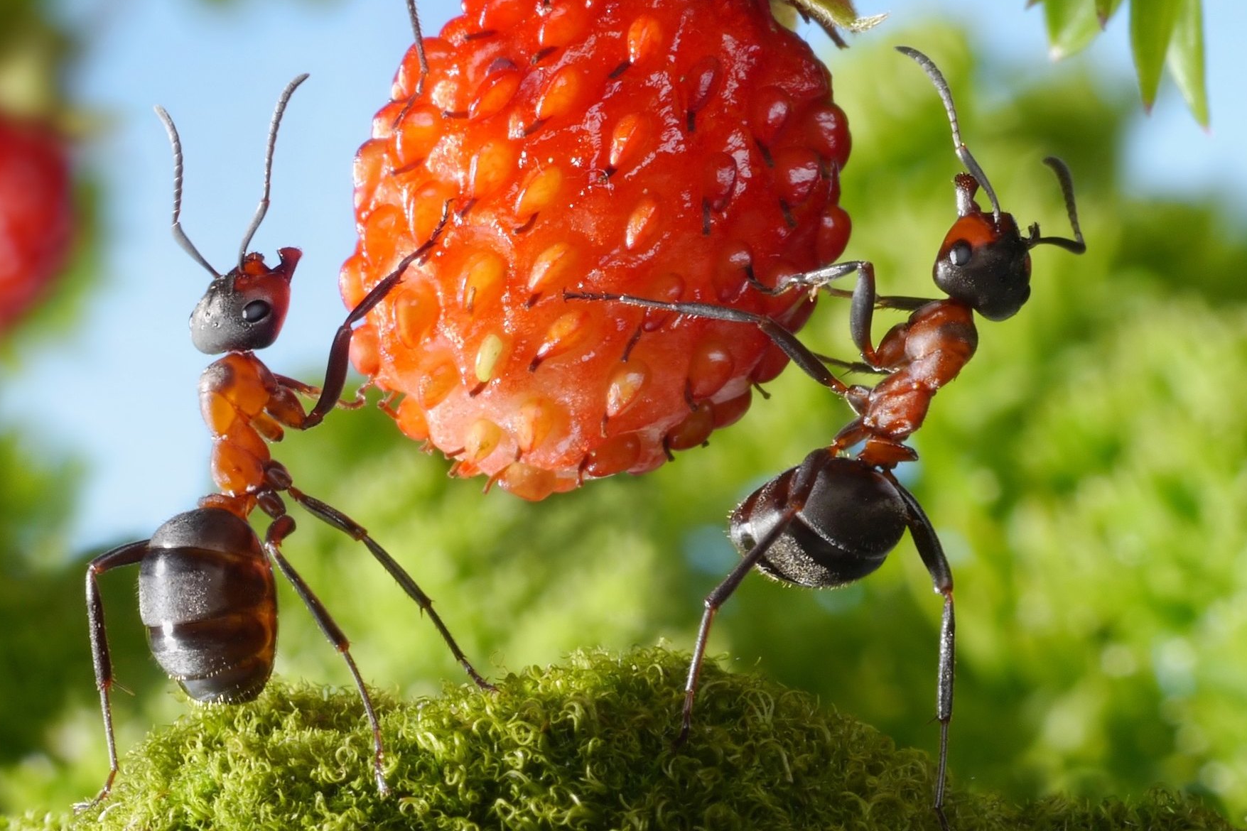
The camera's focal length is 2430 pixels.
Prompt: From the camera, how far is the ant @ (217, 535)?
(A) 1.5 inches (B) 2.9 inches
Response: (A)

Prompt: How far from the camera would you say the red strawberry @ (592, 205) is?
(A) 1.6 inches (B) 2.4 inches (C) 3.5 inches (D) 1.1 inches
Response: (A)

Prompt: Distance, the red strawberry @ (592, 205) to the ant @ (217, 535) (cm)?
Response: 0.8 centimetres

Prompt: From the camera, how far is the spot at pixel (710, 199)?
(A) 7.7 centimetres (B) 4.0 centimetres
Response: (B)

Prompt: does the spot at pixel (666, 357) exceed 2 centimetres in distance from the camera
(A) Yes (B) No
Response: (A)

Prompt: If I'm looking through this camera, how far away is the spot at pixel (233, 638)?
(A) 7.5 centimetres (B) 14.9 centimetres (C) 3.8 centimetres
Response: (C)

